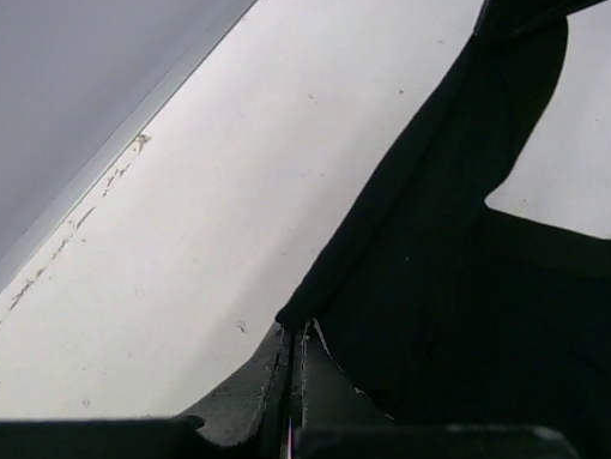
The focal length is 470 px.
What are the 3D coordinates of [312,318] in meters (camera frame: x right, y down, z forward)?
(0.002, 0.031, 0.161)

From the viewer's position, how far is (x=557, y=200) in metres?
0.374

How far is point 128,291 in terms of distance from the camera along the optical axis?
1.194 ft

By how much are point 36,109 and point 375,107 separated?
277 millimetres

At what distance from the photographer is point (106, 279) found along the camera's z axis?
369mm

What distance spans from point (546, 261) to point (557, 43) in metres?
0.178

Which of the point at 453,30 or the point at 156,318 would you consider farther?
the point at 453,30

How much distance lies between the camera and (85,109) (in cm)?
40.7

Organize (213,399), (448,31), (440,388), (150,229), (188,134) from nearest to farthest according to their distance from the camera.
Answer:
1. (213,399)
2. (440,388)
3. (150,229)
4. (188,134)
5. (448,31)

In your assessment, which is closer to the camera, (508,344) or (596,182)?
(508,344)

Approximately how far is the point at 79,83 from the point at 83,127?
3.9cm

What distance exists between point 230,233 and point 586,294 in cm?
27.7

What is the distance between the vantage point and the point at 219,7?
0.499m

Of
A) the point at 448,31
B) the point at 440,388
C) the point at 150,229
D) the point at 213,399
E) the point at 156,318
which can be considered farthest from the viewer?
the point at 448,31

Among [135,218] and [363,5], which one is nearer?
[135,218]

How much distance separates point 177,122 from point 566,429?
394 mm

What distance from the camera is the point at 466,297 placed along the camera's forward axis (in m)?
0.342

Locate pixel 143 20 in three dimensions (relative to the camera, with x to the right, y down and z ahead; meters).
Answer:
(-0.141, -0.182, 0.419)

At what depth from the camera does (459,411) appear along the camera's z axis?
1.001 ft

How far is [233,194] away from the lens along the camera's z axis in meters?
0.396

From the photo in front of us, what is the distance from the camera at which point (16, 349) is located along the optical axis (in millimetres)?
349

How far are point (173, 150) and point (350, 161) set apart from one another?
0.157m

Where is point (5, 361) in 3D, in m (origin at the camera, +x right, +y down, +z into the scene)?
(-0.221, 0.097, 0.346)
